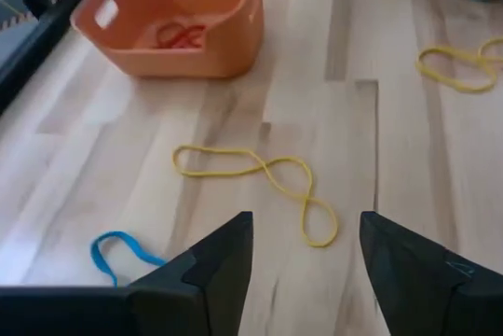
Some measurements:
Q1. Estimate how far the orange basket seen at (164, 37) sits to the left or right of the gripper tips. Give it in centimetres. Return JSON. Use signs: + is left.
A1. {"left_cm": 13.0}

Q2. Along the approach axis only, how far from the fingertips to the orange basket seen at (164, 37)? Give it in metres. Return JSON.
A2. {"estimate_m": 0.239}

